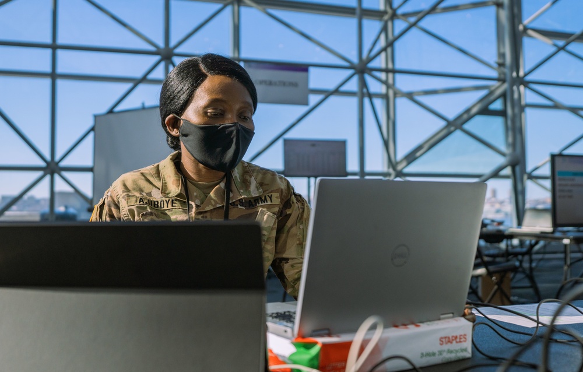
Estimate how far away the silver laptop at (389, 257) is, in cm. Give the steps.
Edges: (303, 259), (474, 259)
True size ~ 24.1 cm
Size in the image = 474 - 303 = 171 px
Focal length ~ 490 px
Depth = focal length * true size / size in the image = 490 * 24.1 / 171 = 69.1 cm
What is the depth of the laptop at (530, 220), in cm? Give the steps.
Edges: (508, 230), (553, 230)
True size ~ 35.3 cm
Size in the image = 553 - 508 = 45 px
Depth = focal length * true size / size in the image = 490 * 35.3 / 45 = 384.4 cm
